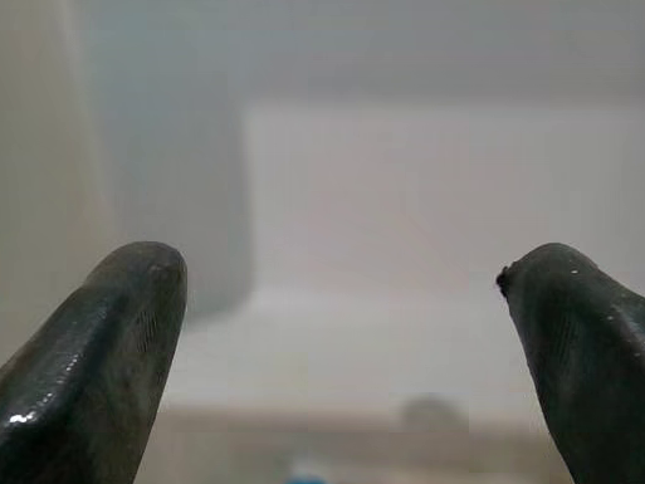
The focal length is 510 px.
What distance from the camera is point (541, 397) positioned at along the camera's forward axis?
8.8cm

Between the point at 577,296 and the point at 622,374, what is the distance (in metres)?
0.014

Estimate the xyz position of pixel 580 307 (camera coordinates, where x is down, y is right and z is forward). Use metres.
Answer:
(0.010, 0.038, 0.077)

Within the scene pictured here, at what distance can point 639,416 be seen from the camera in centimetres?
6.6

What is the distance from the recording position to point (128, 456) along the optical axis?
7.0 centimetres

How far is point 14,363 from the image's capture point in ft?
0.206

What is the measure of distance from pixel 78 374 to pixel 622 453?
71 millimetres

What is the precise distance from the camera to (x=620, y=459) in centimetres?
6.9

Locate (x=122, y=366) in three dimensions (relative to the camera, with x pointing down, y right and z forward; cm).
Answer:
(1.7, -2.7, 6.7)

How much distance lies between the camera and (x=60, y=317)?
68 mm

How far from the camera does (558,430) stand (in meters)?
0.083

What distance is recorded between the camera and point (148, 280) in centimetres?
7.9

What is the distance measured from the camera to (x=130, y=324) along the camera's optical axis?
0.233ft

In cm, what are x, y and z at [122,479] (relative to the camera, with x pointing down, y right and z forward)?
(3.3, -2.8, 6.9)

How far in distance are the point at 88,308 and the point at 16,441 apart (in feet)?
0.062
